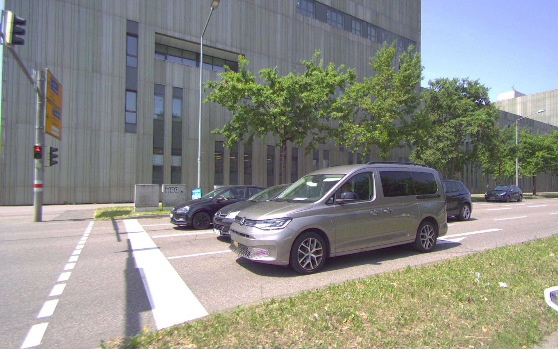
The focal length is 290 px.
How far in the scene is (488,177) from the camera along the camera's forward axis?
47.0 meters

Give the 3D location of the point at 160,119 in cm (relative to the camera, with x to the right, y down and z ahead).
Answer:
(-906, -412, 2152)

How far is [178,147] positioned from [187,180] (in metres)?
2.53

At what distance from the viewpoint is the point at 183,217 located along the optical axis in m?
9.56

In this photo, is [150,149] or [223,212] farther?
[150,149]

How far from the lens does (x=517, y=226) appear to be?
29.8 feet

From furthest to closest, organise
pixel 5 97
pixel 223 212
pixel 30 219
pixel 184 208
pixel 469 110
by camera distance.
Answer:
pixel 469 110
pixel 5 97
pixel 30 219
pixel 184 208
pixel 223 212

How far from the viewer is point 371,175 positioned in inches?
214

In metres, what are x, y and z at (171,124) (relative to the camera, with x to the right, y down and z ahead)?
(-8.44, -3.84, 21.94)

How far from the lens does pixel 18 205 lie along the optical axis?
16453mm

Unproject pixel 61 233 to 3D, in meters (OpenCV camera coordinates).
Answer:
(-6.53, 1.63, 8.50)

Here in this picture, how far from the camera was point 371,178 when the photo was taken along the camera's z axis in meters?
5.37

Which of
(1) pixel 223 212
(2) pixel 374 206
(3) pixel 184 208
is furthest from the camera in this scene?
(3) pixel 184 208

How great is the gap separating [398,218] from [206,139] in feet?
65.4

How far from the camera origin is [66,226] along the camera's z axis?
10069mm

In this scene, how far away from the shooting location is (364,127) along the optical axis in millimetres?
24394

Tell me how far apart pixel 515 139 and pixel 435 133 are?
1990 cm

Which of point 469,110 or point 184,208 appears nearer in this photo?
point 184,208

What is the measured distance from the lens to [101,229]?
30.2ft

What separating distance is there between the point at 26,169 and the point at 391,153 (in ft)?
112

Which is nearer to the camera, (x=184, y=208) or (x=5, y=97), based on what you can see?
(x=184, y=208)

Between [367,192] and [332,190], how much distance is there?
80cm

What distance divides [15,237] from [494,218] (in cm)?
1632
